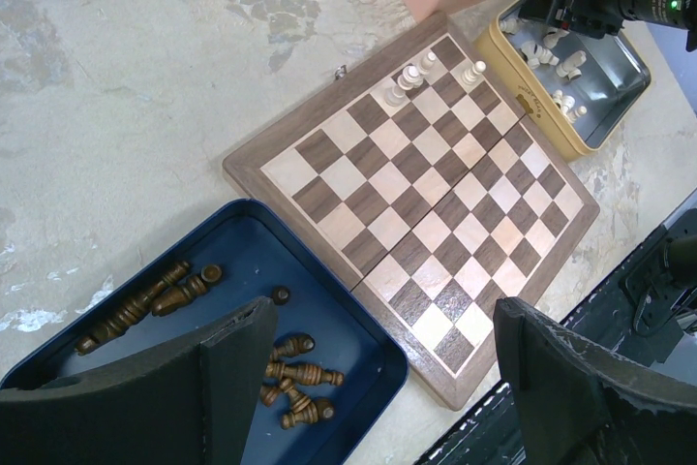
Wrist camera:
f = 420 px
Operator: do i go right to grab the board located at (424, 189)?
Robot: Yes.
Operator: do i go right to grab the dark blue tray located at (241, 239)?
Robot: No.
Operator: In gripper-forward terms, how far away is the dark blue tray located at (241, 239) from the tips? Report lengths in centimetres.
Robot: 14.1 centimetres.
Operator: Estimate the camera's range to the board located at (424, 189). Report lengths in centimetres.
Robot: 38.9 centimetres.
